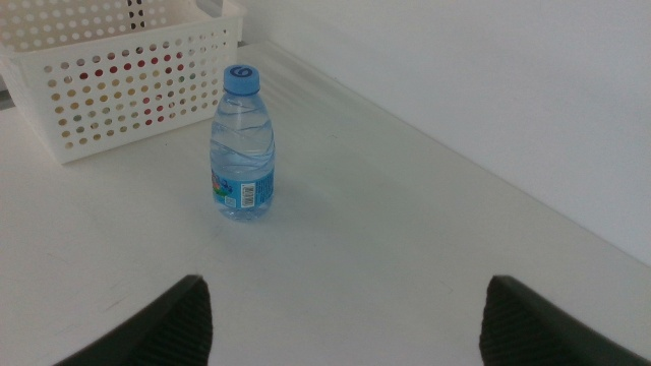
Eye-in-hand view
Operator: 10 cm of clearance, enough for the bottle? Yes or no?
Robot: Yes.
Operator: From this vantage point, how far off is the dustbin in cm? Round it.
Robot: 50 cm or so.
Operator: What's the camera's distance to the bottle in cm? Round it.
Robot: The bottle sits about 43 cm away.
